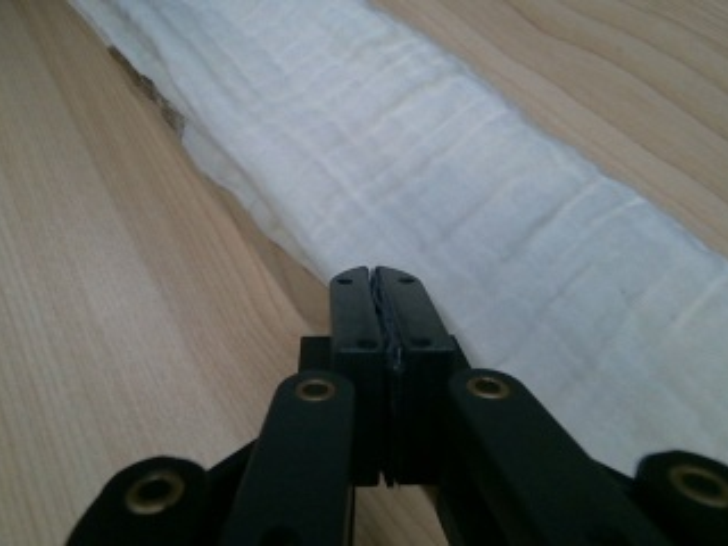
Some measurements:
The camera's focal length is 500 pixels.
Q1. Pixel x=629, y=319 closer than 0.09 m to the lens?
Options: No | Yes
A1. No

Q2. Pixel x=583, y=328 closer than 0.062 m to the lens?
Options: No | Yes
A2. No

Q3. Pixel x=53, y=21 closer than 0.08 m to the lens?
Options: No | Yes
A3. No

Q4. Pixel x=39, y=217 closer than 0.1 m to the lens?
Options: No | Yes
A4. No

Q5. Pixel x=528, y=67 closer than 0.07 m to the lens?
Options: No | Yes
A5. No

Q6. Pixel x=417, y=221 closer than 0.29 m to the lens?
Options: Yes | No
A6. Yes

